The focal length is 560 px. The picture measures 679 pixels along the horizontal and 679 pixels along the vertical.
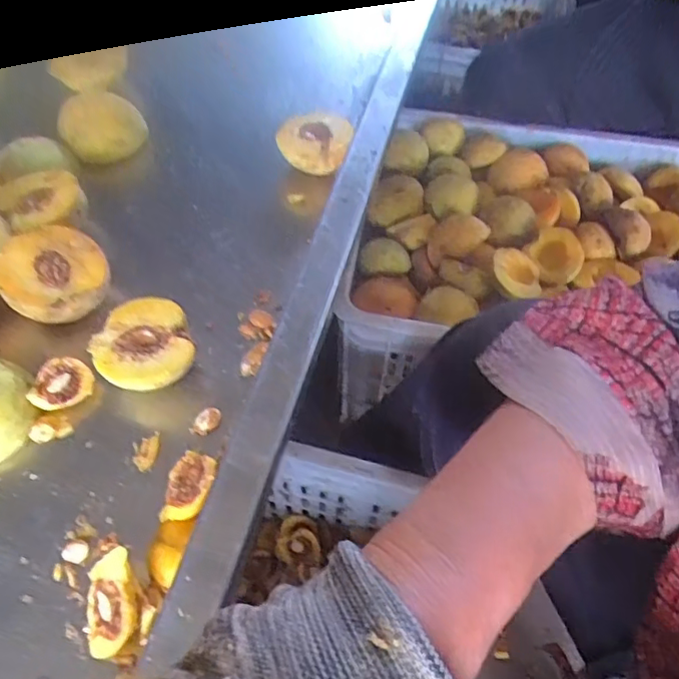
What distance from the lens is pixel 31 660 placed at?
28.2 cm

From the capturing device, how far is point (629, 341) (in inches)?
9.49

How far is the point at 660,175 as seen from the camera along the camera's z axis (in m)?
0.732

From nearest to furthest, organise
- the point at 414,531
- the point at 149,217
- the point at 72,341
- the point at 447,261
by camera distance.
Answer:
the point at 414,531
the point at 72,341
the point at 149,217
the point at 447,261

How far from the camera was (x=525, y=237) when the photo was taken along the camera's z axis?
63.1cm

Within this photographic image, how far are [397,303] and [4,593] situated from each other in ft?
1.356

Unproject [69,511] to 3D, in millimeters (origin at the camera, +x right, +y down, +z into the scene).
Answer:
(-156, 99, 322)

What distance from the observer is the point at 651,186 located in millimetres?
732

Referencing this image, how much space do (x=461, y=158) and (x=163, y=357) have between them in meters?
0.510

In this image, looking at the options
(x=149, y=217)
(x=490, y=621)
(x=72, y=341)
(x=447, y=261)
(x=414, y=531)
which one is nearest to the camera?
(x=490, y=621)

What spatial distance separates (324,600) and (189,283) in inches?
11.19

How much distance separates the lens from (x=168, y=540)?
30.2cm

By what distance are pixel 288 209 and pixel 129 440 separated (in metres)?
0.222

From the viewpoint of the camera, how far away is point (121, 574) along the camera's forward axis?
0.287m

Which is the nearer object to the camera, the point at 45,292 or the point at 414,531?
the point at 414,531

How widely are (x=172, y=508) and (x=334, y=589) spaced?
15.0 centimetres

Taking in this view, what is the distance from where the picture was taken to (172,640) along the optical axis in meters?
0.244

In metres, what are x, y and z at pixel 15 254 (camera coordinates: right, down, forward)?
(-0.217, -0.057, 0.373)

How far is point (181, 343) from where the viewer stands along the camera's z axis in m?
0.352

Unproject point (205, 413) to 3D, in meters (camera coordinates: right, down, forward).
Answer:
(-0.084, 0.046, 0.352)

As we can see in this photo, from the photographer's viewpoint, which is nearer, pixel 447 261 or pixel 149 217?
pixel 149 217

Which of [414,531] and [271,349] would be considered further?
[271,349]

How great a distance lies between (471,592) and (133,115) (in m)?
0.468
